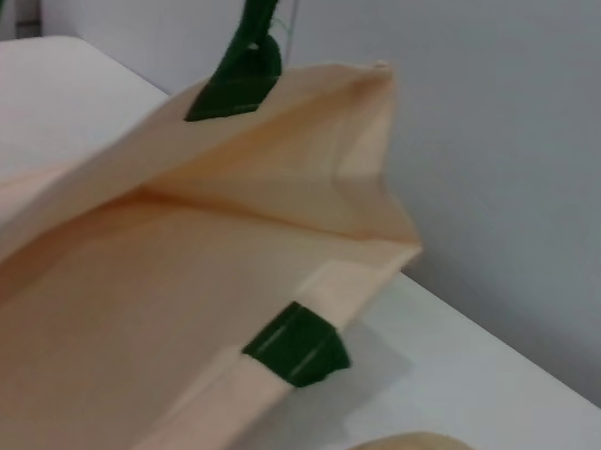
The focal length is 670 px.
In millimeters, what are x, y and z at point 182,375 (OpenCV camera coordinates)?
(-65, 83, 373)

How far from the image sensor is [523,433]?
39.4 cm

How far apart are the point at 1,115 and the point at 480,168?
41.1 cm

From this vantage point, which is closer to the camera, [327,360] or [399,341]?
[327,360]

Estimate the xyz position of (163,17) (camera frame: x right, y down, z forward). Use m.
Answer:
(-0.133, -0.201, 0.653)

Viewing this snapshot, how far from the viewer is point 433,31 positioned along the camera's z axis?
0.45 m

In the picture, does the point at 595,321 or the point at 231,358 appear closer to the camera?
the point at 231,358

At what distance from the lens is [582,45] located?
38.4 centimetres

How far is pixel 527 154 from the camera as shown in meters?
0.43

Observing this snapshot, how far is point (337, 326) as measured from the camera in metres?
0.39

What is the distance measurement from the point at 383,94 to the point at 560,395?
21.2cm

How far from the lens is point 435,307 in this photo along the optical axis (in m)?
0.46

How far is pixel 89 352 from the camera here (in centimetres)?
38.0

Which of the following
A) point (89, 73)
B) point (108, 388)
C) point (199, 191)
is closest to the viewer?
point (108, 388)

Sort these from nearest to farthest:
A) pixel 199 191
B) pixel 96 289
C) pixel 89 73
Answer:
pixel 96 289 → pixel 199 191 → pixel 89 73

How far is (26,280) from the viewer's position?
1.367 feet

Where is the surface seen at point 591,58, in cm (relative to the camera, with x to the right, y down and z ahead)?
(16.3, -9.3, 38.3)

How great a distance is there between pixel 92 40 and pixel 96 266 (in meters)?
0.42

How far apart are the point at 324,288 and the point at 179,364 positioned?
97mm

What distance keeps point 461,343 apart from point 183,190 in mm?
217

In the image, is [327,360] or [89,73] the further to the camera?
[89,73]

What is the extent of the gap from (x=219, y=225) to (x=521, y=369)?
21.8 cm

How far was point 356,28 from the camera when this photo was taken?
491 mm
